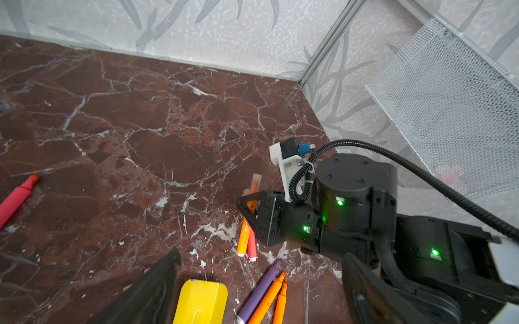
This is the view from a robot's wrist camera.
- my fingertips and the purple pen at (253, 301): how far apart in cm?
- 27.4 centimeters.
